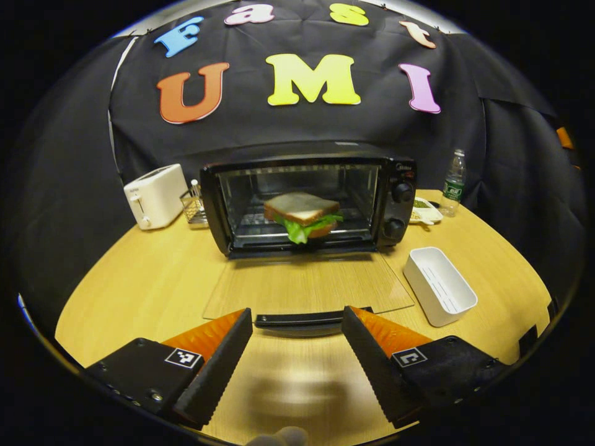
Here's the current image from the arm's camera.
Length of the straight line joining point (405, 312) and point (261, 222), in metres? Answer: 0.309
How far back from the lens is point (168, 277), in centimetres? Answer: 30.5
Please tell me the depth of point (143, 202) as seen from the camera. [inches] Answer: 15.7
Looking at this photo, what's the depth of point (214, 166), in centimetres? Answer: 25.8
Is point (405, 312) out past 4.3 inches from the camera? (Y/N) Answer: Y
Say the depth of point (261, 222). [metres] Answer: 0.379
